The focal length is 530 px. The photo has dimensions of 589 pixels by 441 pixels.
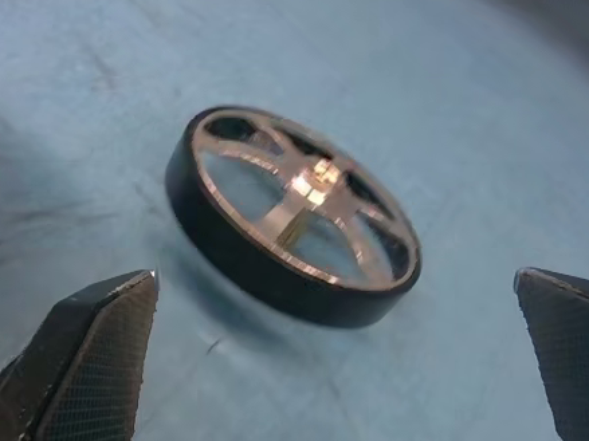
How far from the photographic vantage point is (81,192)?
16.6 centimetres

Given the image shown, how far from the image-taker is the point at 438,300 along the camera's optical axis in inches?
8.03

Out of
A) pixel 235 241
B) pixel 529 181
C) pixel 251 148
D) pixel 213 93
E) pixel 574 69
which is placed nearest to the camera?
pixel 235 241

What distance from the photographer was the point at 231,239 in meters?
0.138

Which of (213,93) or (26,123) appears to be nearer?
(26,123)

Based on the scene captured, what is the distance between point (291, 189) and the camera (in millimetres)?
161

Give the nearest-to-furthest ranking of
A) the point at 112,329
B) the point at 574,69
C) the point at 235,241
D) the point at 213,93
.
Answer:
the point at 112,329 < the point at 235,241 < the point at 213,93 < the point at 574,69

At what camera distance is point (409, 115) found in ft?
0.889

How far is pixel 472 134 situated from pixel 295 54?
0.106m

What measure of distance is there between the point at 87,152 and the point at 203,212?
60 millimetres

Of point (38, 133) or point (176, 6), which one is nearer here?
point (38, 133)

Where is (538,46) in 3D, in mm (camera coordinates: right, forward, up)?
(188, 411, 134)

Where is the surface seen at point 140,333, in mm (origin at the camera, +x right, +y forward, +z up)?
(-27, 93, -20)

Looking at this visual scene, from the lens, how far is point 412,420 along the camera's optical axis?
0.169 m

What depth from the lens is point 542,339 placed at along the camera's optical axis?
0.095 metres

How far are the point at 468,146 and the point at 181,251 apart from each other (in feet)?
0.576

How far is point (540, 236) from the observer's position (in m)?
0.258

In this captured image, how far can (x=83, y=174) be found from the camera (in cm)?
17.0

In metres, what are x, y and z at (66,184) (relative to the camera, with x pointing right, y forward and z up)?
(-0.072, 0.165, 0.011)

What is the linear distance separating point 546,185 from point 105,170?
0.232 meters

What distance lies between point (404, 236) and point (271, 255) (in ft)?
0.211

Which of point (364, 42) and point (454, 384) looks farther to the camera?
point (364, 42)
